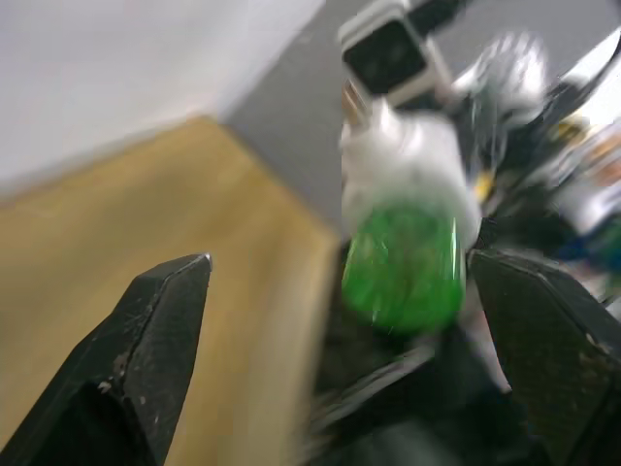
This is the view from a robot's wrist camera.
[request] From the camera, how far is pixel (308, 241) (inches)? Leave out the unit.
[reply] 27
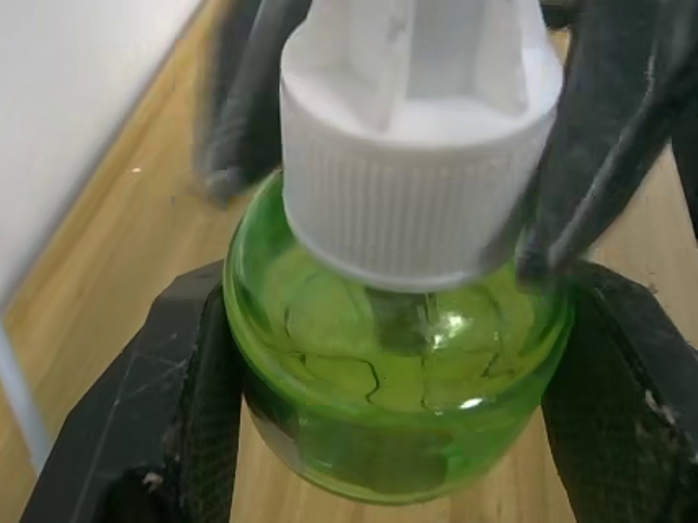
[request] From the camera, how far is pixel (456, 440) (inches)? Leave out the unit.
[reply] 3
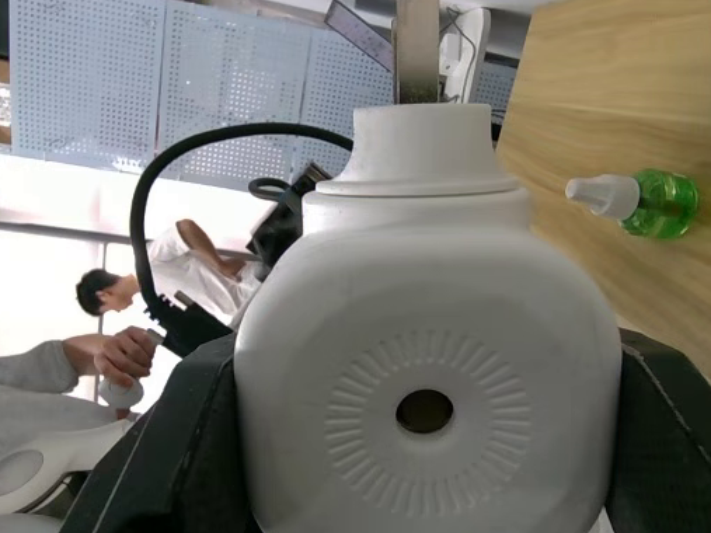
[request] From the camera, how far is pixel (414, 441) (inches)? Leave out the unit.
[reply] 3
